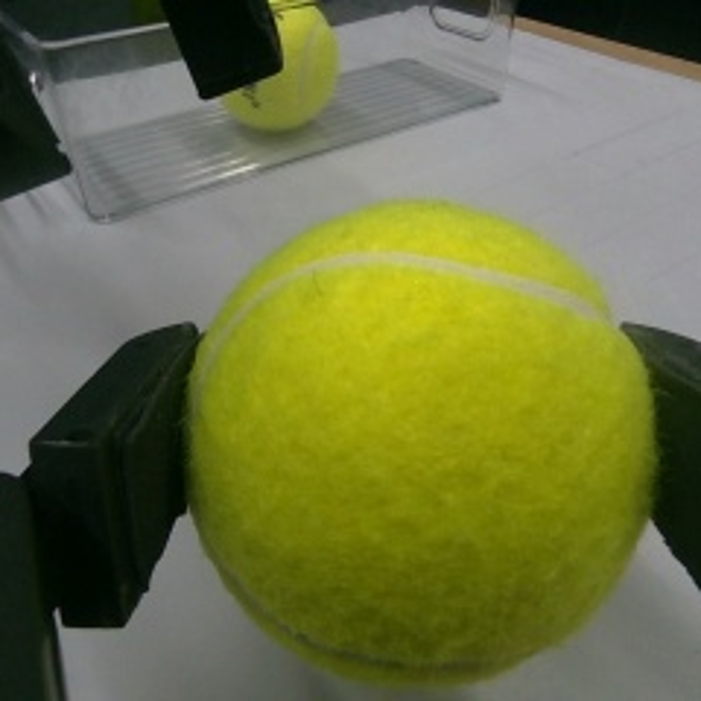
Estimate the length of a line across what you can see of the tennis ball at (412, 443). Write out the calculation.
True size ≈ 4.8 cm
Endpoints: (191, 443), (652, 443)
Apparent size = 652 - 191 = 461 px
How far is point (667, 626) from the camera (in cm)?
13.6
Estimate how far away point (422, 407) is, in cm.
5.4
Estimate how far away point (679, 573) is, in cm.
14.6
